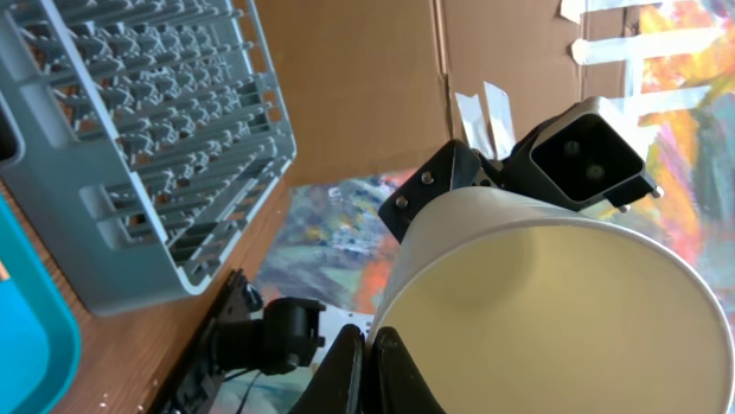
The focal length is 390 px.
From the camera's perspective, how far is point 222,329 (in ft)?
1.69

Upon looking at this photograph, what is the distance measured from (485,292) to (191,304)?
0.48 metres

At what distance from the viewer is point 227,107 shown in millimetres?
662

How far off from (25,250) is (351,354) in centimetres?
35.1

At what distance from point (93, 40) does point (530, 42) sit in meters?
0.79

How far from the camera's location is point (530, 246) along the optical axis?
138 millimetres

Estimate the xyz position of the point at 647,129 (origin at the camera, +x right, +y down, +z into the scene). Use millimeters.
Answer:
(699, -192, 948)

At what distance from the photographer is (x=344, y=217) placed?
100.1 cm

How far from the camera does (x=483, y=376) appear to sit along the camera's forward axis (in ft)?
0.44

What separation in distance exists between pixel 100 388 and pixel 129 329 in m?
0.06

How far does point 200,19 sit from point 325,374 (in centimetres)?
57.5

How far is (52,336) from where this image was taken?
0.32 m

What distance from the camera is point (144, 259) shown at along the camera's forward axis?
34.3 cm

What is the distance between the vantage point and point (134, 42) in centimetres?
44.2

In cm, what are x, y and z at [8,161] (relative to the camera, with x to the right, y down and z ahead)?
(-28.3, -3.6, 30.2)

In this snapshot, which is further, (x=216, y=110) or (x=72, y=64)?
(x=216, y=110)

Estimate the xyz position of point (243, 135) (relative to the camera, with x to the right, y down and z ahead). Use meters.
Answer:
(-0.230, -0.132, 0.715)

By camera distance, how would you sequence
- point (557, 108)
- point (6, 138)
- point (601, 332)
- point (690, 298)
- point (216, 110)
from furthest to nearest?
point (557, 108) → point (216, 110) → point (6, 138) → point (601, 332) → point (690, 298)

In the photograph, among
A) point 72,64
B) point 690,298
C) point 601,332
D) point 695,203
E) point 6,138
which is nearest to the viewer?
point 690,298

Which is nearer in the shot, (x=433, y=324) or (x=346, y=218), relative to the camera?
(x=433, y=324)

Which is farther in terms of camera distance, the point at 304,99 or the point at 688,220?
the point at 688,220

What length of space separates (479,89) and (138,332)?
77.7cm

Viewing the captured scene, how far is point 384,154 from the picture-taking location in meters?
0.93
